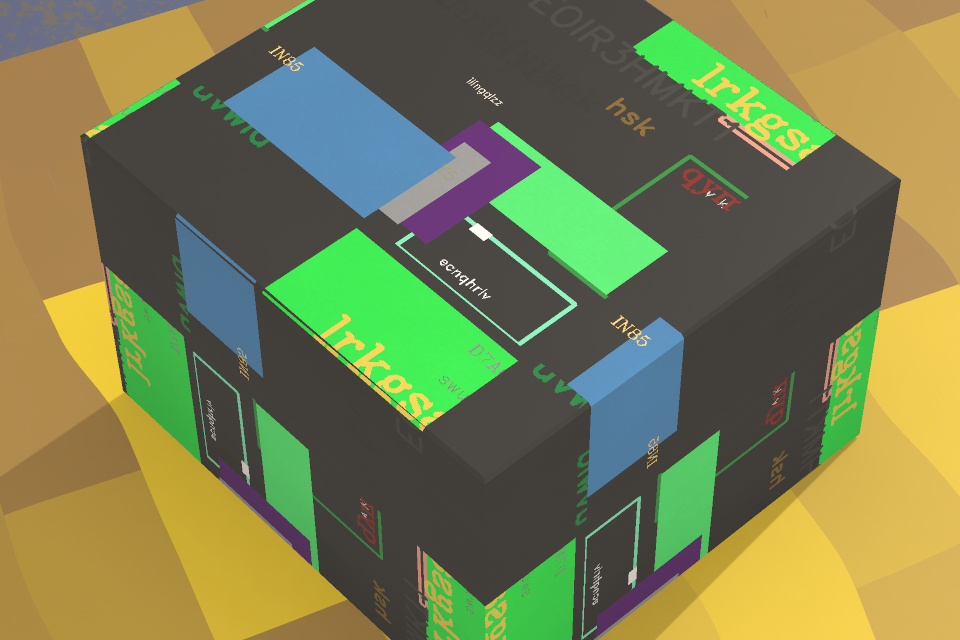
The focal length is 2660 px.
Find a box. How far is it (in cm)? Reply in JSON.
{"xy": [491, 298], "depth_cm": 52.5}
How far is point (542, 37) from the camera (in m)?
0.574
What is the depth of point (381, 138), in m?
0.554
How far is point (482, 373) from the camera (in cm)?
51.2
